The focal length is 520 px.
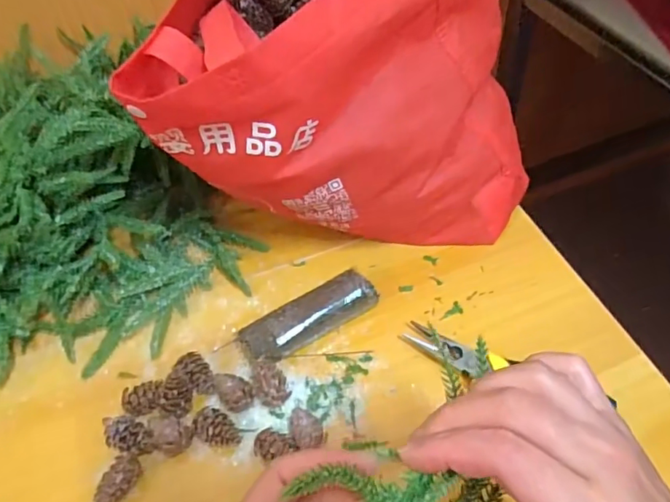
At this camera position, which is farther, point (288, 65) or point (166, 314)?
point (166, 314)

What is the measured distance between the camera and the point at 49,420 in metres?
0.415

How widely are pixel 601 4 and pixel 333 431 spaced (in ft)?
2.091

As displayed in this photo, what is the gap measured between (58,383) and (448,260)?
0.339 metres

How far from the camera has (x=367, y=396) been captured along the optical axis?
399mm

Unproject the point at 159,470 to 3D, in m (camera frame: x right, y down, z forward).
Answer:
(-0.122, 0.154, 0.379)

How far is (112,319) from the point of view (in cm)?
45.3

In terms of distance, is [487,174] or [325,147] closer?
[325,147]

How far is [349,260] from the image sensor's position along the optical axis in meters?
0.483

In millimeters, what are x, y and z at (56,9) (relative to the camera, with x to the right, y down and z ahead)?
(-284, -249, 564)

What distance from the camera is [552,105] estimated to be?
0.755 metres

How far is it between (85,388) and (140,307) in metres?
0.074

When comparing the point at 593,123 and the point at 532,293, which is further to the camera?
the point at 593,123

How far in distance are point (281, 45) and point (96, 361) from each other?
0.292 m

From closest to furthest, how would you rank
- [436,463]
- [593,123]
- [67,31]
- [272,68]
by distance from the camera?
[436,463] → [272,68] → [67,31] → [593,123]

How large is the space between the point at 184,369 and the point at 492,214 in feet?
0.960

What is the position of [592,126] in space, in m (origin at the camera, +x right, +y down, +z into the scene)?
(0.354, -0.171, 0.694)

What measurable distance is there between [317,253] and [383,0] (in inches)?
8.98

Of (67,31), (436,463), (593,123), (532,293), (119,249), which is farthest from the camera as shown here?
(593,123)

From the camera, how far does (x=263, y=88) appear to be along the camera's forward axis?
0.322 metres

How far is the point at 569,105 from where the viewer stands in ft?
2.373

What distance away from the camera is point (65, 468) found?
1.276ft

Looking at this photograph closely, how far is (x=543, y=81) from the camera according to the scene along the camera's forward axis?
757 mm
